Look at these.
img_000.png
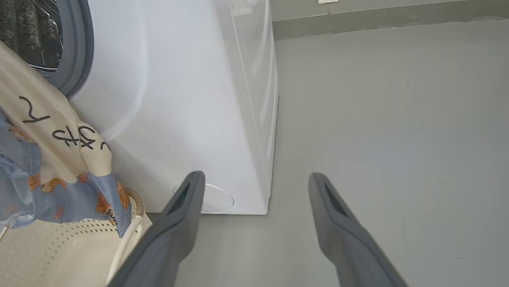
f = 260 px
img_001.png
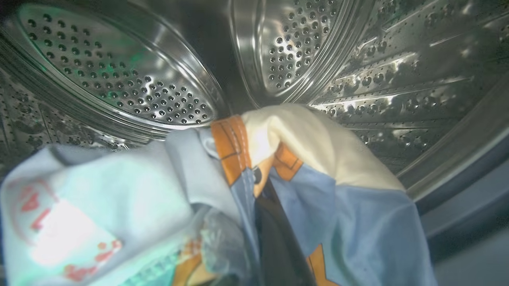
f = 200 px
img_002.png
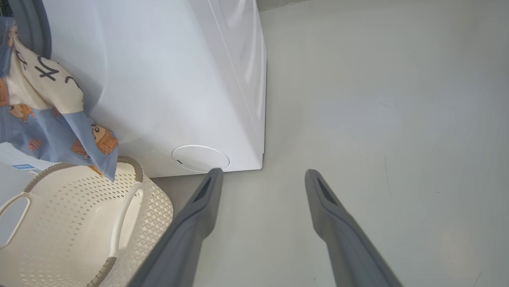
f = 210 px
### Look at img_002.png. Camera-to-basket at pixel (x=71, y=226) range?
Approximately 46.1 cm.

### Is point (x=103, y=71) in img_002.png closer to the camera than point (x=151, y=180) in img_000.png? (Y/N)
Y.

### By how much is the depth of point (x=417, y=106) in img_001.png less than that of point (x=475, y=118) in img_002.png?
18.3 cm.

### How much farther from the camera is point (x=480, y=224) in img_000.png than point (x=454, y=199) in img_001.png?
32.5 cm.

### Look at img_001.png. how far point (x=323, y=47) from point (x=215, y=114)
Approximately 22.3 cm.

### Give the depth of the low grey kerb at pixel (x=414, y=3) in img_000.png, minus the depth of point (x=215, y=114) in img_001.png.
44.9 cm.

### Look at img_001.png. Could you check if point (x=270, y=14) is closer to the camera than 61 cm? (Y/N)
Y.

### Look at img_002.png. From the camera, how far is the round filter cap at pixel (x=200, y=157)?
Approximately 38.2 cm.

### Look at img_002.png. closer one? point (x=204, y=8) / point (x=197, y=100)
Point (x=204, y=8).

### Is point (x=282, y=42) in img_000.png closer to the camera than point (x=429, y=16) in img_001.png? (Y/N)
N.

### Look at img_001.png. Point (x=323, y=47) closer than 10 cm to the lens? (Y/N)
N.

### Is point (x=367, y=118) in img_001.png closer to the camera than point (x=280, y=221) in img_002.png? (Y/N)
Y.

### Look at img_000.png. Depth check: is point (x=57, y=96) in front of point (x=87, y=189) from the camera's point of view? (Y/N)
Y.

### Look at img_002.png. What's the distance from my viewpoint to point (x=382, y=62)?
Approximately 51.5 cm.

